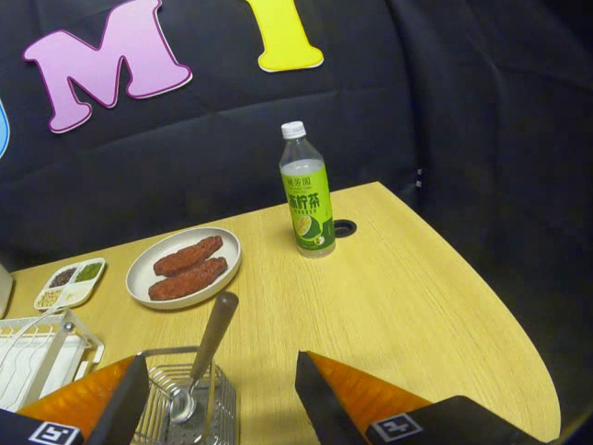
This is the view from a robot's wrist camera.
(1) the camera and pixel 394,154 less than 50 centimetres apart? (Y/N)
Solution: N
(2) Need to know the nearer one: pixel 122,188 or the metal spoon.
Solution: the metal spoon
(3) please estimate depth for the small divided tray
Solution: approximately 46.0 centimetres
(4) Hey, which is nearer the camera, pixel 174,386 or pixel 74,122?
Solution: pixel 174,386
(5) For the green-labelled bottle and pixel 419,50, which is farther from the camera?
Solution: pixel 419,50
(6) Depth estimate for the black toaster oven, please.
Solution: not found
